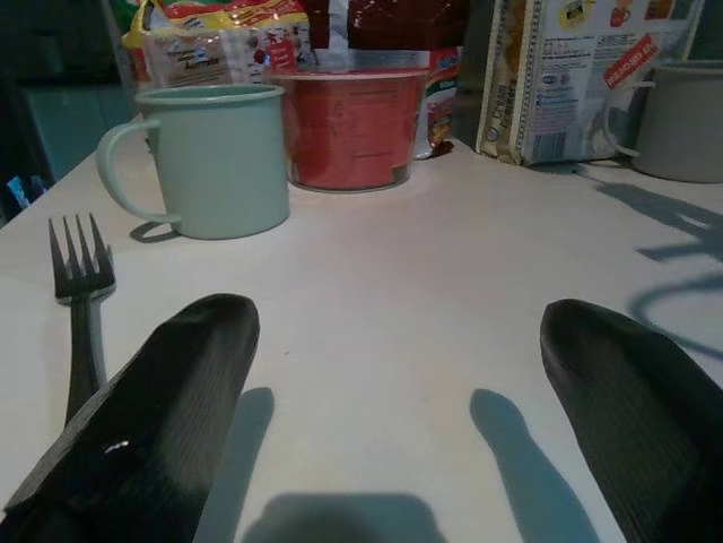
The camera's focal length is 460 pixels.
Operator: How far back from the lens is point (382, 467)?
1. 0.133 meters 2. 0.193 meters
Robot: 1.
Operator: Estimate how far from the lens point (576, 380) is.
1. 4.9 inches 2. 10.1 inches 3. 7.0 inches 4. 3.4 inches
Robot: 4.
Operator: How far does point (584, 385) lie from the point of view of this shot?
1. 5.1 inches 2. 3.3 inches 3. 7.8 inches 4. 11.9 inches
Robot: 2.
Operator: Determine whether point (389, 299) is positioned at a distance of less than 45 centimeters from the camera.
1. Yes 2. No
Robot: 1.
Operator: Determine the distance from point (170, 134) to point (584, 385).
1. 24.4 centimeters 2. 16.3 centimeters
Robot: 1.
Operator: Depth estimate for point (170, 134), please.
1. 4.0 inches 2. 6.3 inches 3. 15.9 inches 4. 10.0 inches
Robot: 4.
